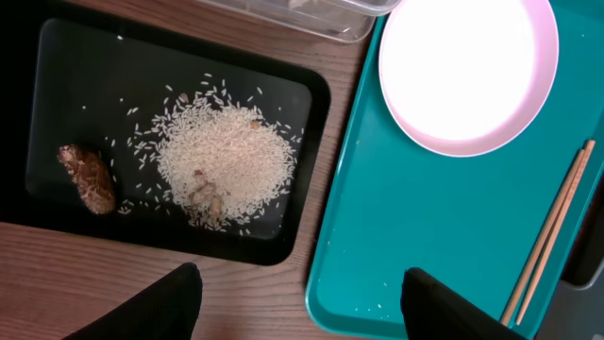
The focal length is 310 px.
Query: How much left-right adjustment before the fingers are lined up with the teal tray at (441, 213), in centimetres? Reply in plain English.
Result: I'd say 15.8 centimeters right.
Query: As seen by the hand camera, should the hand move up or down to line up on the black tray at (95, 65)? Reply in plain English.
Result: The gripper should go up.
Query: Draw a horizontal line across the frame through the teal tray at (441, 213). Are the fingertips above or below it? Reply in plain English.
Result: The fingertips appear below the teal tray at (441, 213) in the frame.
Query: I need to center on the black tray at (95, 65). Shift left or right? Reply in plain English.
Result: The black tray at (95, 65)? left.
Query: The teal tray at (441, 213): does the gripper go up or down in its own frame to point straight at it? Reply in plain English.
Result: Shift down.
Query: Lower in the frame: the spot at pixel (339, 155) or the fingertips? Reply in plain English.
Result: The fingertips are lower in the frame.
